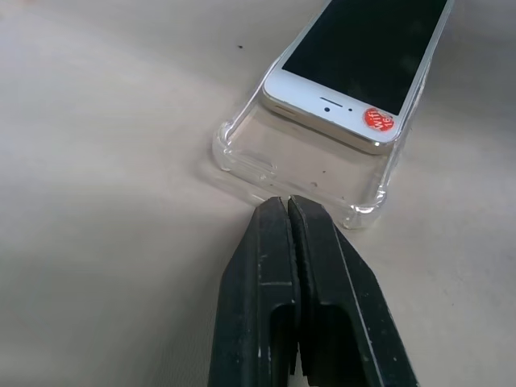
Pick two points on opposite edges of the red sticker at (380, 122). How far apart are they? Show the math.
Real span ~ 1.1 cm
Edge pixels: (364, 114), (392, 128)
Span in the image = sqrt((392 - 364)**2 + (128 - 114)**2) = 31 px
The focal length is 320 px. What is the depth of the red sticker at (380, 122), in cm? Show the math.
Depth = focal length * real span / span in the image = 320 * 1.1 / 31 = 11.4 cm
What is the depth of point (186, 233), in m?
0.100
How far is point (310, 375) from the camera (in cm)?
6.3
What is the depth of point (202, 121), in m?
0.122
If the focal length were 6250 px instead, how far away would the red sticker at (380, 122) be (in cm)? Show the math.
Depth = focal length * real span / span in the image = 6250 * 1.1 / 31 = 221.8 cm
